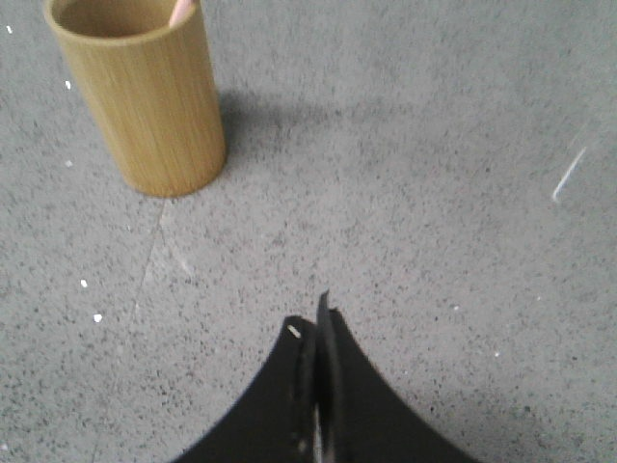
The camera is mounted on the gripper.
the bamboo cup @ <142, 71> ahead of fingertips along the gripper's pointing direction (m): 0.166
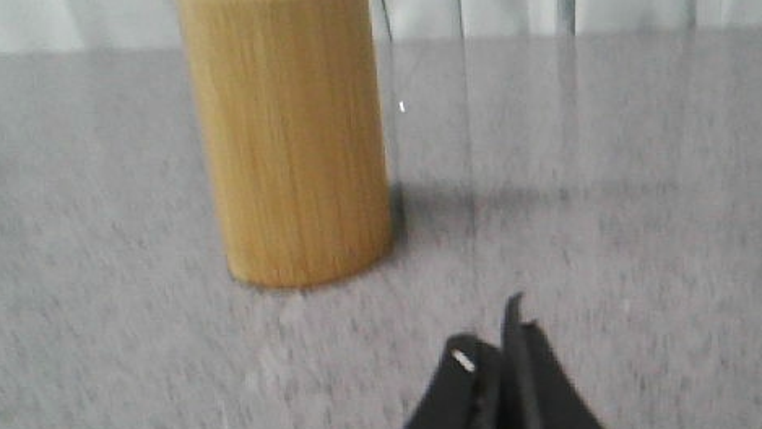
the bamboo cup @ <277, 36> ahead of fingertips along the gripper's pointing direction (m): 0.219
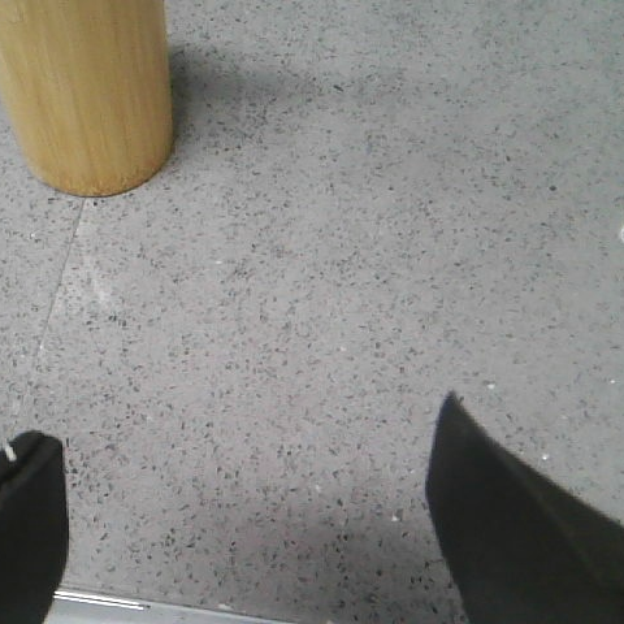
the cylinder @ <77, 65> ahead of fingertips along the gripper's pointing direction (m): 0.173
